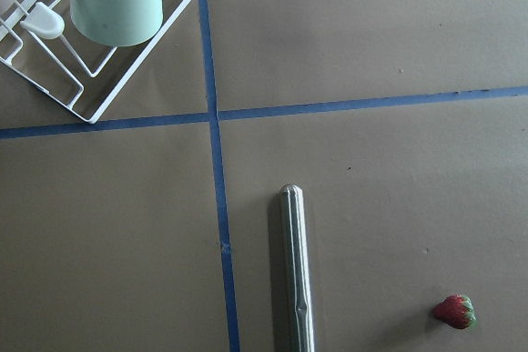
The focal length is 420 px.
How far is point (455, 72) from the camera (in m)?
0.459
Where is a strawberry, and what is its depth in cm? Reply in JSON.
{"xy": [455, 311], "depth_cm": 40.4}
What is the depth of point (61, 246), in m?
0.411
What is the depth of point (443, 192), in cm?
44.2
